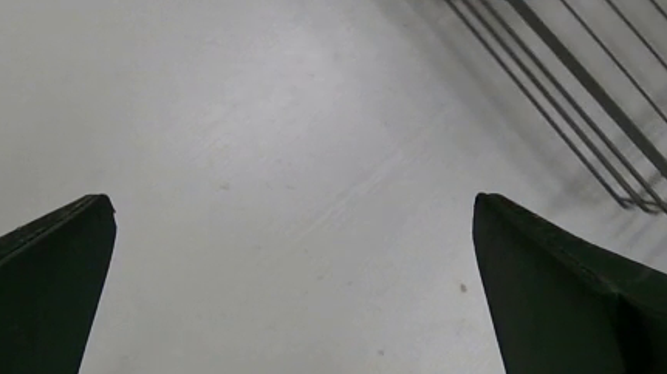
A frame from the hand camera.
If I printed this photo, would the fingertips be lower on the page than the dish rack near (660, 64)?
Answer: yes
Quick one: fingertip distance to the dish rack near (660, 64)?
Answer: 41.7 cm
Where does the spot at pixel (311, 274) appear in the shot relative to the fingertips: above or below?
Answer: below
